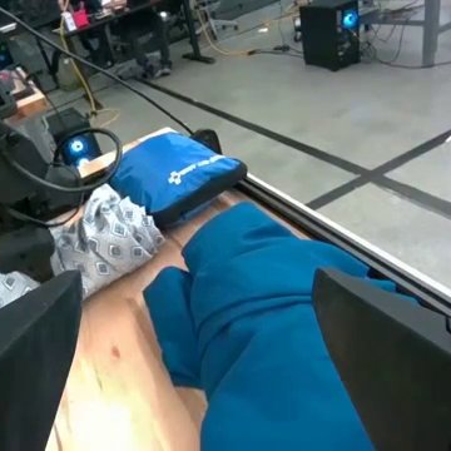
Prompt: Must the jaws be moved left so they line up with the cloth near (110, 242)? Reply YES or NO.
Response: YES.

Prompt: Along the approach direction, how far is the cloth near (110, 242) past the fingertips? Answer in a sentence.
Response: The cloth near (110, 242) lies ahead of the gripper tips, along the gripper axis, by 357 mm.

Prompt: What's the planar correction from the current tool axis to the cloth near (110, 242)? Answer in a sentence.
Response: To line the gripper up with the cloth near (110, 242) in its own frame, it should move 81 mm to the left and 137 mm down.

